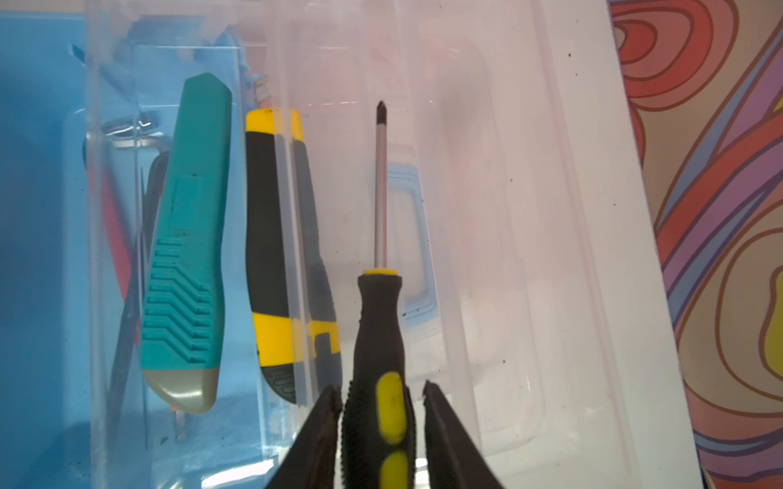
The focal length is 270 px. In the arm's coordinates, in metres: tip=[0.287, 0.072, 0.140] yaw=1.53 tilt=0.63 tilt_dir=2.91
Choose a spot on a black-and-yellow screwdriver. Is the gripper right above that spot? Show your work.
Black-and-yellow screwdriver: at (379, 423)
Going straight down, the gripper lands at: (372, 399)
Offset right in the image ≈ 0.000 m
Offset up in the image ≈ 0.000 m
Image right, in the arm's axes = (cos(yaw), sin(yaw)) = (cos(1.53), sin(1.53)) = (0.041, 0.999)
Image up, in the arm's axes = (-sin(yaw), cos(yaw)) = (-0.999, 0.041)
Move = offset right × image right + offset up × image up = 0.000 × (0.041, 0.999) + 0.000 × (-0.999, 0.041) = (0.000, 0.000) m
Target = tip + move = (0.287, 0.072) + (0.000, 0.000) = (0.287, 0.072) m
Length of the move = √(0.000² + 0.000²) = 0.000 m
Lined up (within 0.02 m)? 0.000 < 0.02, so yes
